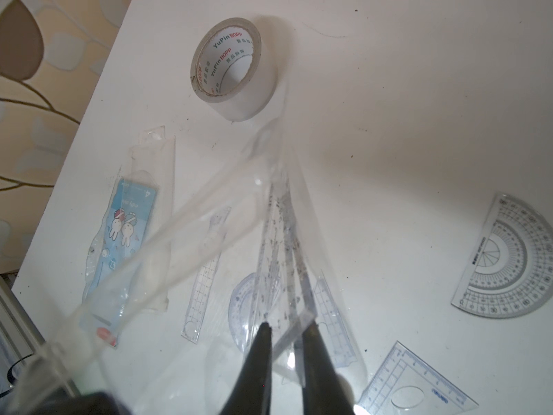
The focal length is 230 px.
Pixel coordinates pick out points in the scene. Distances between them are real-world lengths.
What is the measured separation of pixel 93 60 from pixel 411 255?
64.1cm

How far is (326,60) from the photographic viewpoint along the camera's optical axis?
0.267 m

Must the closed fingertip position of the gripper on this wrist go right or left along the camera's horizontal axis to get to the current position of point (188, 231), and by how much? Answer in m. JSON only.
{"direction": "left", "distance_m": 0.120}

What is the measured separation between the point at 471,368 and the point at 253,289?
205 millimetres

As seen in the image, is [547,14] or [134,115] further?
[134,115]

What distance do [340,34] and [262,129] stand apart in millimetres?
135

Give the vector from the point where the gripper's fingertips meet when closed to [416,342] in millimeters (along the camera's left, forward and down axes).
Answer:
(-121, 108, 62)

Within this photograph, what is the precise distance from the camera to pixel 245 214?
0.284 meters

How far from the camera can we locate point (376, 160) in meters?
0.233

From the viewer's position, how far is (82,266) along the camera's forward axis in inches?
15.25

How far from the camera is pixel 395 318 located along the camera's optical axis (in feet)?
0.695

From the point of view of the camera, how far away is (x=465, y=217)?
20.0 cm

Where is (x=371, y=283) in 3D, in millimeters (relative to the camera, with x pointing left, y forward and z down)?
(-92, 223, 68)

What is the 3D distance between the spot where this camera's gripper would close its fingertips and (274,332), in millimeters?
174

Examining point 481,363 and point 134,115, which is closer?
point 481,363

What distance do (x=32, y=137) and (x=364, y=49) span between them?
23.19 inches

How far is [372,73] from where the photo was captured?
0.245 metres

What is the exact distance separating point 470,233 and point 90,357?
1.654ft

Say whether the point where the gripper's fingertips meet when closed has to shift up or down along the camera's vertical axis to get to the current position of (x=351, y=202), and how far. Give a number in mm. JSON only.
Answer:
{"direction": "up", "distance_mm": 54}

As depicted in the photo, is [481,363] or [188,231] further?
[188,231]

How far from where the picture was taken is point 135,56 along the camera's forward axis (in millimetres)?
402

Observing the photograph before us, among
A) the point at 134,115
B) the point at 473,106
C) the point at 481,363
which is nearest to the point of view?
the point at 481,363

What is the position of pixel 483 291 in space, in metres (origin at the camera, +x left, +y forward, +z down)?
(-0.173, 0.190, 0.065)

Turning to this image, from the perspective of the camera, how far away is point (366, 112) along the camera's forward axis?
0.796 feet

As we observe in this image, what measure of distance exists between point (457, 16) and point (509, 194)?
168 mm

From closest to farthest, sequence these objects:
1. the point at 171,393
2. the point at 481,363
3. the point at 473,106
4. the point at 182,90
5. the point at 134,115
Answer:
the point at 481,363 → the point at 473,106 → the point at 171,393 → the point at 182,90 → the point at 134,115

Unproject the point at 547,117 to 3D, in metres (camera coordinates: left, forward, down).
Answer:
(-0.226, 0.187, -0.070)
